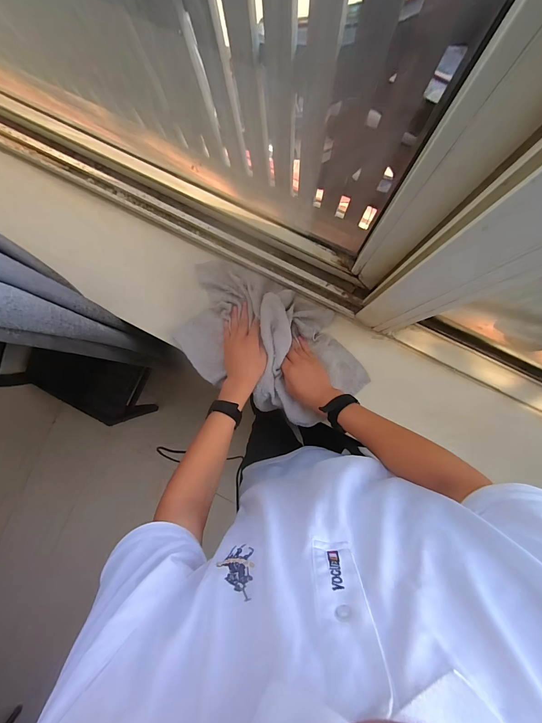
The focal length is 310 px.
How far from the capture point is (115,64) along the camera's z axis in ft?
4.899

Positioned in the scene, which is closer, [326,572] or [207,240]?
[326,572]

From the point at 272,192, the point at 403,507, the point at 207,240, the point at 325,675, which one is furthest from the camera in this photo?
the point at 272,192

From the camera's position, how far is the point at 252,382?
60.7 centimetres

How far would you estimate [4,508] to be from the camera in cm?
167.1

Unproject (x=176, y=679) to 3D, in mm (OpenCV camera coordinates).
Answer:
(-57, 194, 182)

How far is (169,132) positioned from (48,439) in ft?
6.281

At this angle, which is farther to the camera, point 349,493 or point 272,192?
point 272,192

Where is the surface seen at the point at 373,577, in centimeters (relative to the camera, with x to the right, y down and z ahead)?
(7.4, 15.6, 22.2)

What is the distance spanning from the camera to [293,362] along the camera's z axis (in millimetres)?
622

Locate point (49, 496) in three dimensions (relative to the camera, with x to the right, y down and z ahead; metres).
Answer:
(-1.346, 0.823, 1.845)

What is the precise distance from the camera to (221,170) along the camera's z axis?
216.6 cm

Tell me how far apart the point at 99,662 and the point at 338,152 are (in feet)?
5.916

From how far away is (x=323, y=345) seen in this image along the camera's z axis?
0.662m

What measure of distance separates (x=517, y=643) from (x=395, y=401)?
52.9 centimetres

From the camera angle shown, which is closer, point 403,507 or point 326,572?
point 326,572

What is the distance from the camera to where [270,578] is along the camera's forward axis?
9.10 inches

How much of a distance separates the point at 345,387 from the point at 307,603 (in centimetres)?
46.8

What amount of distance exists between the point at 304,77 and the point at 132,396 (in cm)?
145.3

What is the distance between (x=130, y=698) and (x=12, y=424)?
1.716 m

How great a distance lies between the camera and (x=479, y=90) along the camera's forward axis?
20.5 centimetres

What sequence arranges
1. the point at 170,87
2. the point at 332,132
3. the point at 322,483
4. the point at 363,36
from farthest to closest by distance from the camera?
the point at 170,87 > the point at 332,132 > the point at 363,36 > the point at 322,483

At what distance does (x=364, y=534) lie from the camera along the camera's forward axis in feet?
0.891
